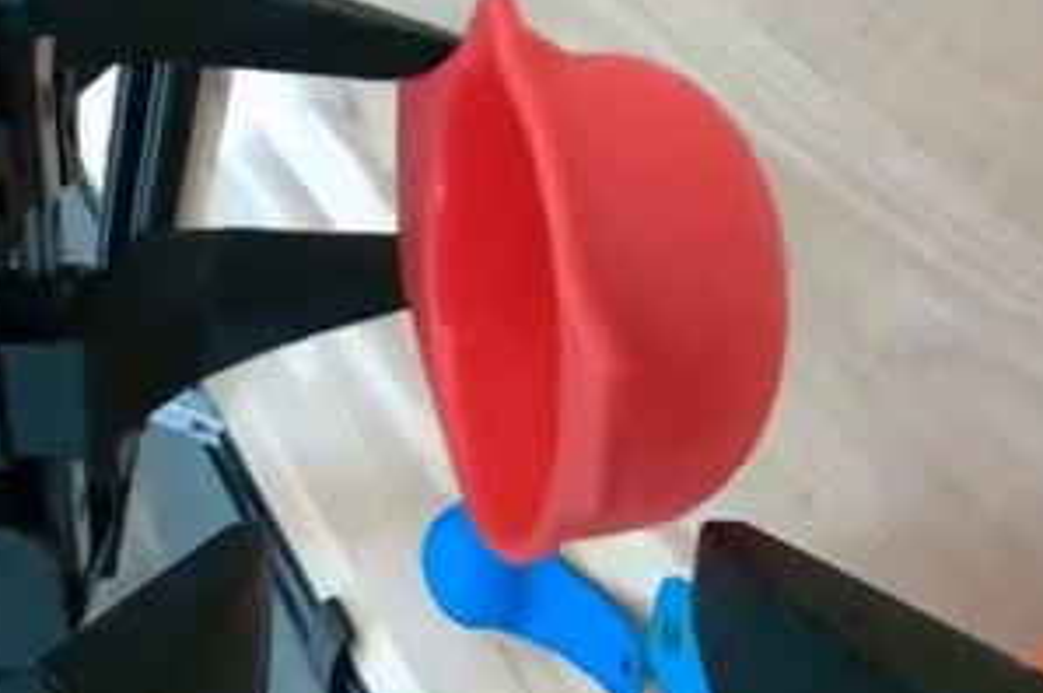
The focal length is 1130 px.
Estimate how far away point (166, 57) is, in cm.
17.6
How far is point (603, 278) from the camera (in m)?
0.11
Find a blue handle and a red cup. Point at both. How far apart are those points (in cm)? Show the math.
Blue handle: pixel (530, 600), depth ≈ 42.3 cm
Red cup: pixel (593, 239), depth ≈ 10.7 cm
Offset in the image plane ≈ 10.5 cm
Depth offset = 42.3 - 10.7 = 31.6 cm
Distance = √(offset in the image plane² + depth offset²) = √(10.5² + 31.6²) = 33.3 cm
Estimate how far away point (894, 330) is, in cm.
28.2
